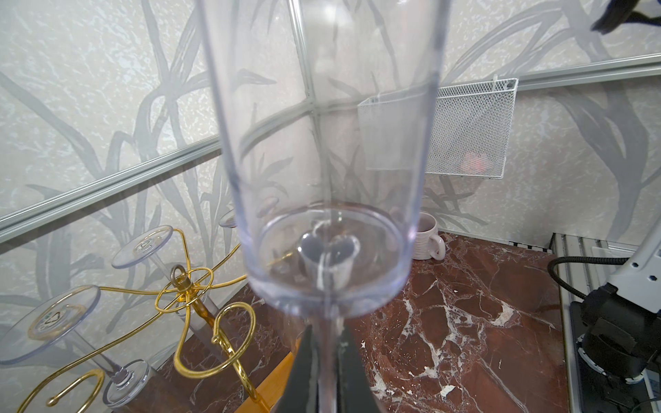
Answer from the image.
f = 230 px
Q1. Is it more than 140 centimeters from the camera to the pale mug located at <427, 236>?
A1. no

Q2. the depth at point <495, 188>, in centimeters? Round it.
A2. 64 centimeters

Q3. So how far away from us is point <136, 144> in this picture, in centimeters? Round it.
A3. 49 centimeters

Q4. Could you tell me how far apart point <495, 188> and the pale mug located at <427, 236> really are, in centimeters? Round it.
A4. 25 centimeters

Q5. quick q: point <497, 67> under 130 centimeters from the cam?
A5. yes

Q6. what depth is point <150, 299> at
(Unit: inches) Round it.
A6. 22 inches

